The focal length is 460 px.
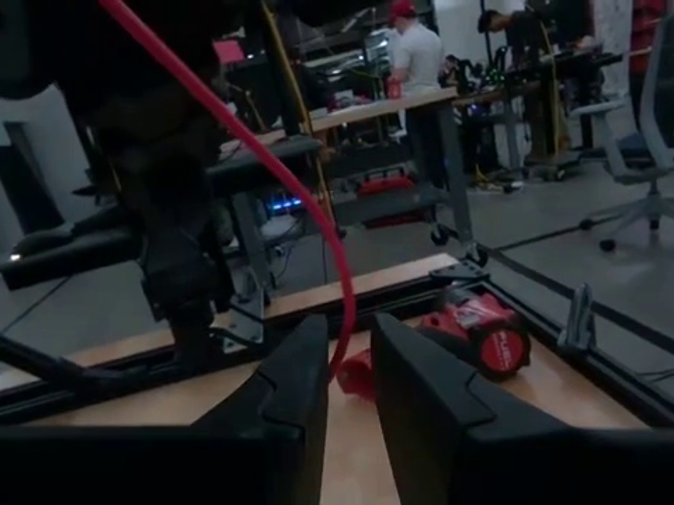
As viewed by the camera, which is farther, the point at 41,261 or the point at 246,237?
the point at 246,237

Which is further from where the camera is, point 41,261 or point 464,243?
point 464,243

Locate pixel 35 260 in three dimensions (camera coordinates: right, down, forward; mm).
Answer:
(-603, 16, 865)

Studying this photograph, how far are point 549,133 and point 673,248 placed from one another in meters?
1.801

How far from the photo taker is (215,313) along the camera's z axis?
627 mm

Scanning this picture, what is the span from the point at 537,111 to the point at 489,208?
986mm

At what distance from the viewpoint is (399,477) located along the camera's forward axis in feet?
0.273

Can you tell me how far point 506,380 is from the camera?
0.421 meters

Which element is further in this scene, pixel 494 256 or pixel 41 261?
pixel 494 256

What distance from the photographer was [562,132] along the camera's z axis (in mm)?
3820

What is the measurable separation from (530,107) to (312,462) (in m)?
4.324

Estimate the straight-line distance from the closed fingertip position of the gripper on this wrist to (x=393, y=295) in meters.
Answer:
0.509

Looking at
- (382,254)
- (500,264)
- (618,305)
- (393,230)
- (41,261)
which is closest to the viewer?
(41,261)

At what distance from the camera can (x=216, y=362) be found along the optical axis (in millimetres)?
544

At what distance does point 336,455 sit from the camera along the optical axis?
37.3 cm

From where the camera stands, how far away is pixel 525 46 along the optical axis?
12.140 ft

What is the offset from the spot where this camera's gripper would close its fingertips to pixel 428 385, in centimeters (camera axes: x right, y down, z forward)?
(1.1, 0.1, -4.1)

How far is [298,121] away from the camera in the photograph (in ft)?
4.232

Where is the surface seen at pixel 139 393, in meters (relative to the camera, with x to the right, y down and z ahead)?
(-0.240, 0.171, 0.534)

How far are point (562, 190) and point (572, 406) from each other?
3645mm

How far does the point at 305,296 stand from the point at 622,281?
6.450ft

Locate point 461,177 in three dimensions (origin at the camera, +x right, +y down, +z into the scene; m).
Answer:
(0.676, -0.412, 2.564)

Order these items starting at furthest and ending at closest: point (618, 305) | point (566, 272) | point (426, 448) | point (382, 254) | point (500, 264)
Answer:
point (382, 254), point (500, 264), point (566, 272), point (618, 305), point (426, 448)

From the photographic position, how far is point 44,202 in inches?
195.38

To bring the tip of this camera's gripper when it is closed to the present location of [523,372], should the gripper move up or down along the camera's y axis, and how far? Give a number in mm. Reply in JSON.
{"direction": "down", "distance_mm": 91}

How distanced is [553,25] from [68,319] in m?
4.330

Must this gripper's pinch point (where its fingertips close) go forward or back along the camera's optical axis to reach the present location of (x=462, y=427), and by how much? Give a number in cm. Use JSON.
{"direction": "back", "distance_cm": 5.1}
